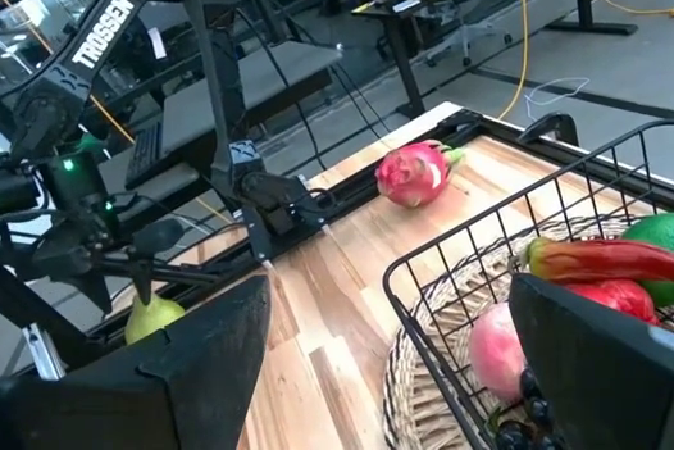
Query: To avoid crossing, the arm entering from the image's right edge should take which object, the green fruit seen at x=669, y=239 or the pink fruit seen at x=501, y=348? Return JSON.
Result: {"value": "the green fruit"}
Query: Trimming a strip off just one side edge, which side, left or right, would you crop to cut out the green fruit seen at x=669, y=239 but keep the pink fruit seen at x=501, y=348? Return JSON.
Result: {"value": "right"}
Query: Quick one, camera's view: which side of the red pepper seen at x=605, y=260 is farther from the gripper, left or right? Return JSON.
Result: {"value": "right"}
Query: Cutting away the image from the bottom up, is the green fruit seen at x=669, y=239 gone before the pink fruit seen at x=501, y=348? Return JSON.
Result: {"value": "no"}
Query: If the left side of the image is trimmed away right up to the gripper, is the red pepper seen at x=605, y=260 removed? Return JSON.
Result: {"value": "no"}
